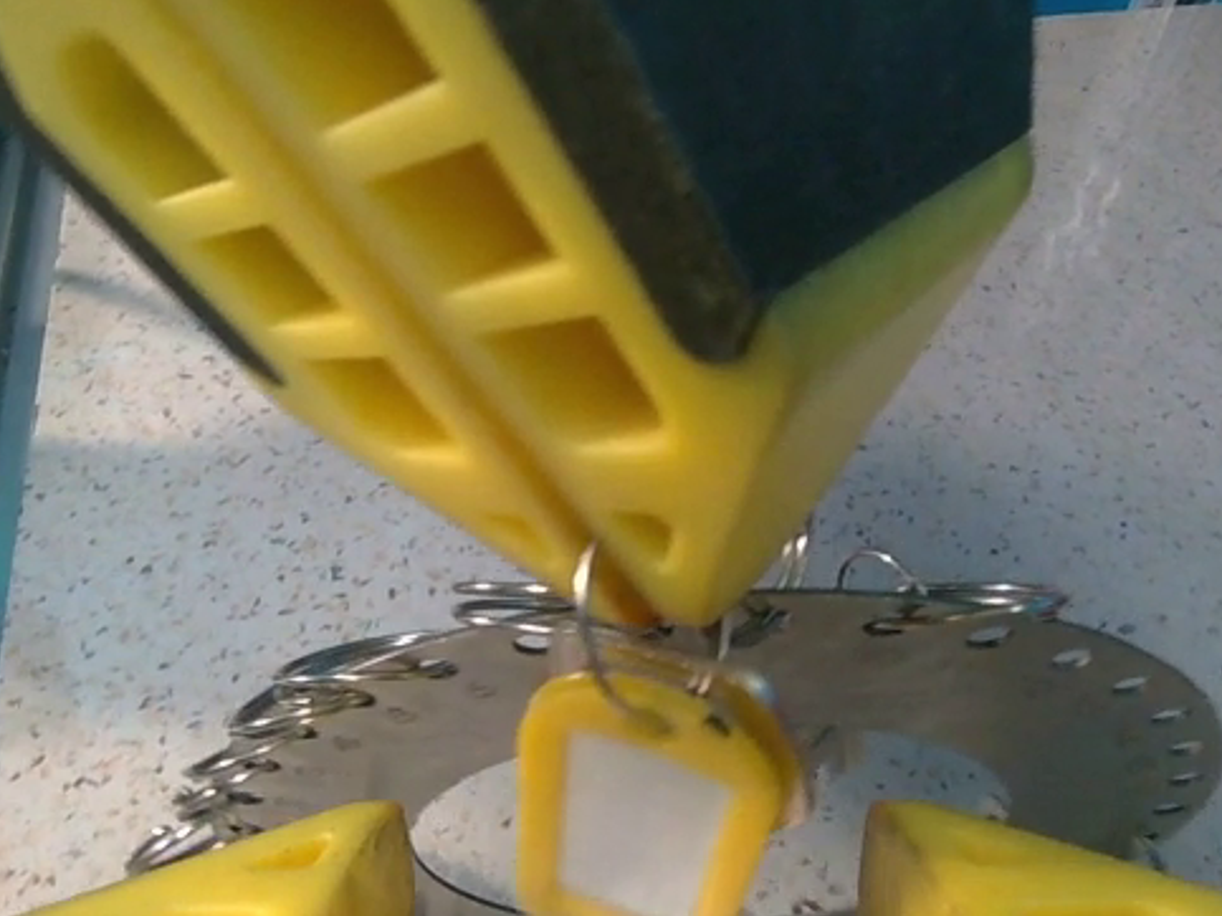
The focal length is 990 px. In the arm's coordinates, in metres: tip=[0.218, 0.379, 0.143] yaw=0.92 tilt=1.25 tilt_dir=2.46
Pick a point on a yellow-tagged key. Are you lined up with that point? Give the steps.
Yellow-tagged key: at (659, 785)
Spot straight below the gripper: (635, 853)
Offset right in the picture ~ 0.002 m
Offset up in the picture ~ 0.004 m
Picture right, in the arm's axes = (cos(yaw), sin(yaw)) = (cos(0.92), sin(0.92)) = (0.606, 0.796)
Picture up, in the arm's axes = (-sin(yaw), cos(yaw)) = (-0.796, 0.606)
Move = offset right * picture right + offset up * picture up = 0.002 * (0.606, 0.796) + 0.004 * (-0.796, 0.606) = (-0.002, 0.004) m
New position = tip + move = (0.218, 0.379) + (-0.002, 0.004) = (0.216, 0.383) m
Length of the move = sqrt((-0.002)**2 + 0.004**2) = 0.004 m
Lined up (within 0.02 m)? 0.004 < 0.02, so yes
